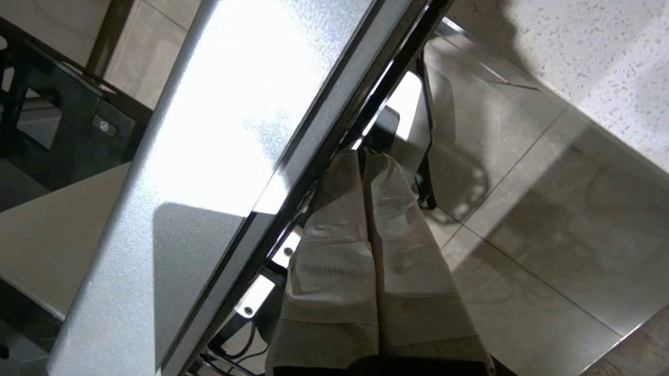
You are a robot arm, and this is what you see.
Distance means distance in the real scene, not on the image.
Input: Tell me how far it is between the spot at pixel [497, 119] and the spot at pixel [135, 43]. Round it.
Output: 1.12 m
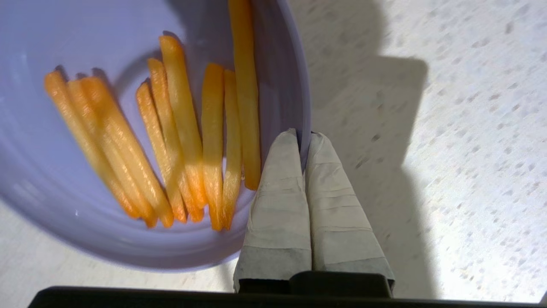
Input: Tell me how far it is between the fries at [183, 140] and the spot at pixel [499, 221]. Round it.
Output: 0.19 m
